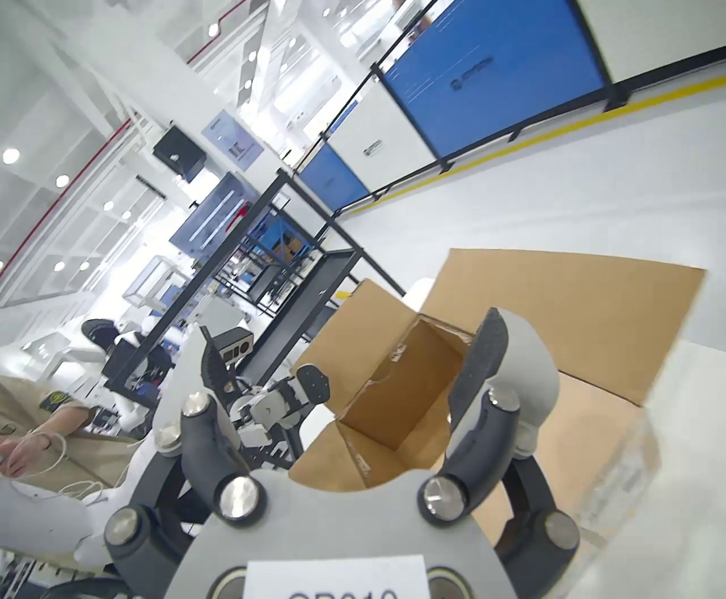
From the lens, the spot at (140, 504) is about 6.3 centimeters away.
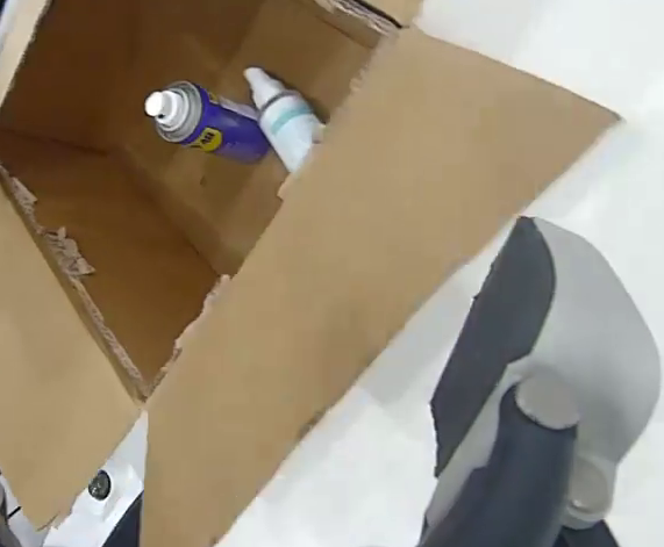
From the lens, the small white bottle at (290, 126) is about 38.4 centimeters away.
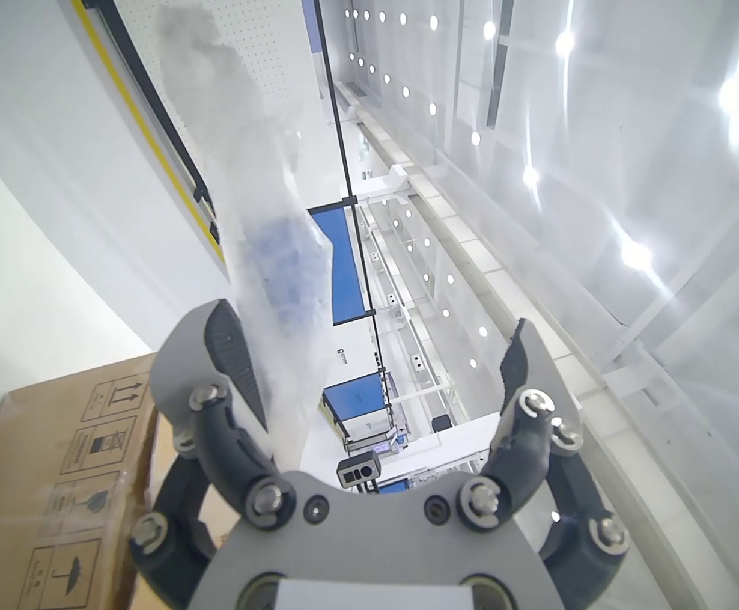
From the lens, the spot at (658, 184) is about 285.0 centimeters away.
